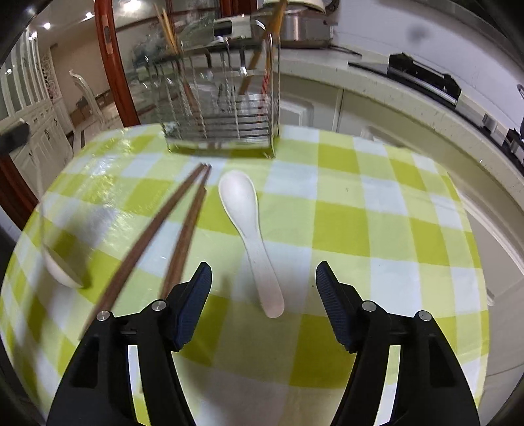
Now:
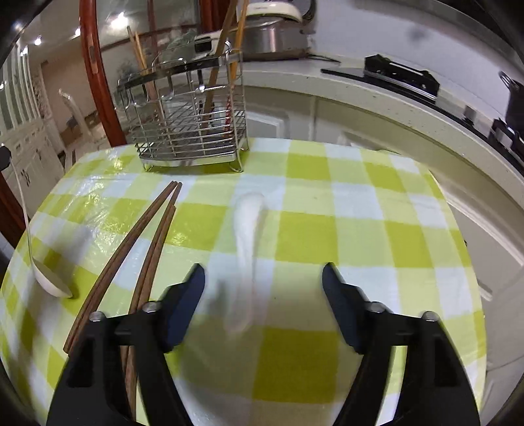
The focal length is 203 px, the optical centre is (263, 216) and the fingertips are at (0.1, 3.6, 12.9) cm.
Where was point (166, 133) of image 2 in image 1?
[198, 113]
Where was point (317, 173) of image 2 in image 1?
[347, 165]
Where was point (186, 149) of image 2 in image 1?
[218, 132]
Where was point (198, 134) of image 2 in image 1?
[232, 117]
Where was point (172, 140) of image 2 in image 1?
[203, 121]
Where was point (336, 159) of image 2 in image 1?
[364, 153]
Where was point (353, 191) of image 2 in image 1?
[380, 185]
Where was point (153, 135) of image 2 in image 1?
[179, 115]
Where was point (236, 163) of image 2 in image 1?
[269, 149]
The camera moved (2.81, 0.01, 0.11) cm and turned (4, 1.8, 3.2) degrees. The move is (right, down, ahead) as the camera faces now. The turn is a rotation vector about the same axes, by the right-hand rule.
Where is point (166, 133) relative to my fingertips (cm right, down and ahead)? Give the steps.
Same point in image 1: (198, 113)
Lens distortion: too large to triangulate
Depth ≈ 21.2 cm
Right of the camera ≈ -11.9 cm
Down from the camera ≈ -10.1 cm
From the fingertips = (right, down, depth) − fingertips = (-11.9, -10.1, 21.2) − (0.1, 3.6, 12.9) = (-12.0, -13.7, 8.3) cm
Between the fingers? no
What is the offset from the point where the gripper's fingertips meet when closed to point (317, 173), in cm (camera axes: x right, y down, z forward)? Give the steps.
Same point in image 1: (347, 165)
Lens distortion: too large to triangulate
Depth ≈ 24.8 cm
Right of the camera ≈ 6.9 cm
Down from the camera ≈ -5.5 cm
From the fingertips = (right, down, depth) − fingertips = (6.9, -5.5, 24.8) − (0.1, 3.6, 12.9) = (6.8, -9.1, 11.9) cm
Between the fingers? no
